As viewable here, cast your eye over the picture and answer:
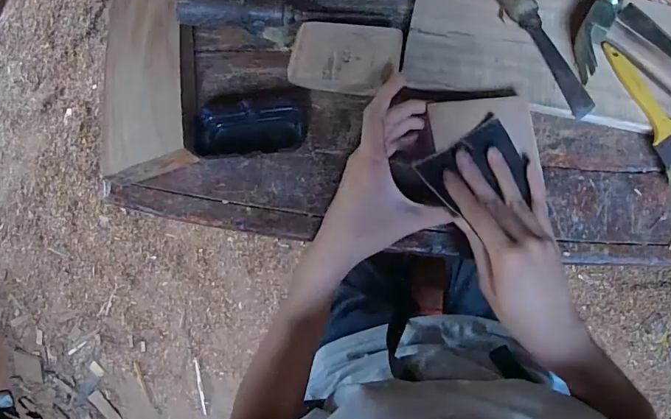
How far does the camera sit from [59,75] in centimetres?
152.0

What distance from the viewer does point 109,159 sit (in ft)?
1.34

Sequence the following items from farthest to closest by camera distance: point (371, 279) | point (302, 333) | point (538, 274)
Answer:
point (371, 279)
point (302, 333)
point (538, 274)

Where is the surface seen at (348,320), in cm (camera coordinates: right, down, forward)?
(1.6, 16.3, 64.6)

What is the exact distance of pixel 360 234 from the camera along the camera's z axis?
362mm

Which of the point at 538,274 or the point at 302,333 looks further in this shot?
the point at 302,333

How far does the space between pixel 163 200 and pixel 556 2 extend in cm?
45.7

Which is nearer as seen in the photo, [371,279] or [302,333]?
[302,333]

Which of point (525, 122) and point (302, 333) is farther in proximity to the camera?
point (302, 333)

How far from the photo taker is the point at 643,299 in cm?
113.0

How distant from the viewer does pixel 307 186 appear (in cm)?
41.9

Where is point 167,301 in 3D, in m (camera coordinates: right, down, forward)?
(-0.526, 0.302, 1.334)

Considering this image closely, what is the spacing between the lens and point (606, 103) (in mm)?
375

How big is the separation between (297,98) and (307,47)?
5.4 centimetres

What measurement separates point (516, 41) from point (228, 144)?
0.30 m

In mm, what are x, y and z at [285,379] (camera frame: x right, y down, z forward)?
(-51, 167, 419)

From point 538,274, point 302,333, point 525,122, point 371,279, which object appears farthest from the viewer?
point 371,279

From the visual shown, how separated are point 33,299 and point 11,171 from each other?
515 mm

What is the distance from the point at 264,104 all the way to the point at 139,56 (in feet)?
0.50

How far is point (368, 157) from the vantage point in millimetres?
351

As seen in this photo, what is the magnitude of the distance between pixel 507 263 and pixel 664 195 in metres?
0.21

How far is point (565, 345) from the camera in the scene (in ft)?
1.00

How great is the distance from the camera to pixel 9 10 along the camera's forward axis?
1679 mm
